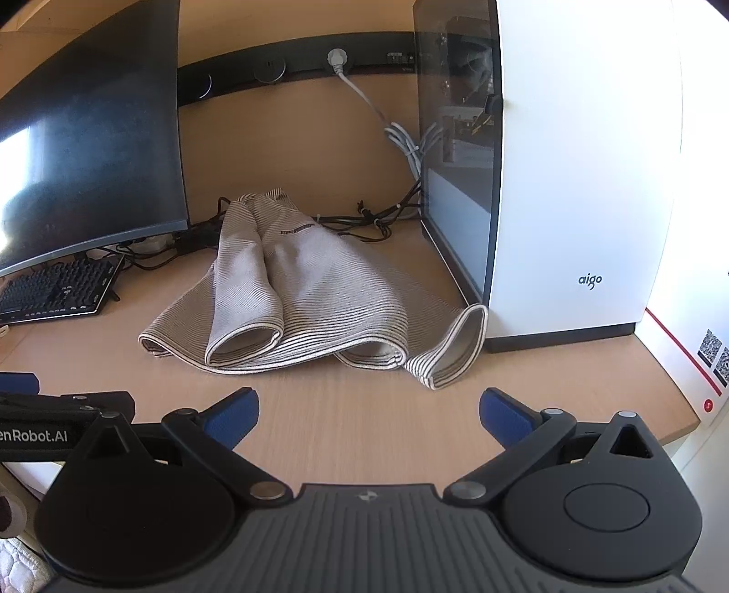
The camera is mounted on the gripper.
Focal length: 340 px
* **the point at 324,123 depth estimate:** 54.8 cm.
* **the white PC case @ 569,182 camera depth:** 22.5 cm.
* **front-most of the point at 248,171, the point at 362,322:** The point at 362,322.
